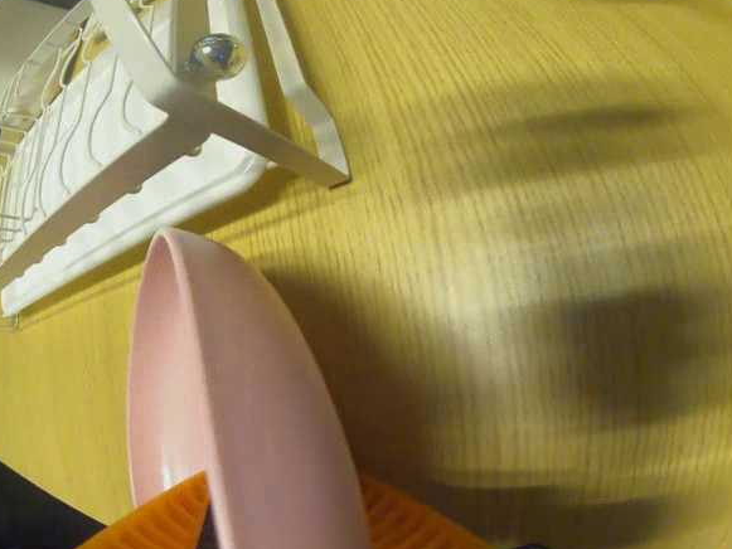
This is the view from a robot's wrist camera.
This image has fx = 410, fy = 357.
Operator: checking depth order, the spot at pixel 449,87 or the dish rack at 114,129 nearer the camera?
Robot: the spot at pixel 449,87
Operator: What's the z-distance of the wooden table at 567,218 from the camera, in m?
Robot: 0.125 m
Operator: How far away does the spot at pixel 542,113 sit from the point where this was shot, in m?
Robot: 0.131 m
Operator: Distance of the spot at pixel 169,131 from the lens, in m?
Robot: 0.102 m
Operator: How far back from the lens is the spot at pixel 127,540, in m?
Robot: 0.068 m
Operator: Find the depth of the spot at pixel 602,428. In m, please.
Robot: 0.107 m
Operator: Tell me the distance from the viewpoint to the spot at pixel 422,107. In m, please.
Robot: 0.154 m
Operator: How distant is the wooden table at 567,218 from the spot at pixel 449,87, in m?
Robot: 0.075 m
